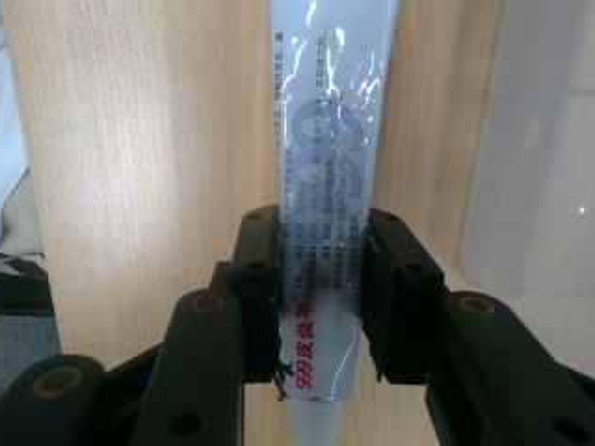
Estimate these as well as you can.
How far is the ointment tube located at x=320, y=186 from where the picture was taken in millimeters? approximately 85 mm
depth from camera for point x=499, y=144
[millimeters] approximately 171 mm
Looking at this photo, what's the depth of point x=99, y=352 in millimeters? approximately 177 mm
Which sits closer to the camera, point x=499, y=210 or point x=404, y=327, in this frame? point x=404, y=327
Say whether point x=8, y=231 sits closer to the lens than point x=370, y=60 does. no
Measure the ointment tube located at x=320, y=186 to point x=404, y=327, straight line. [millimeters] approximately 32 mm
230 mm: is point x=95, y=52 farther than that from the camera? no
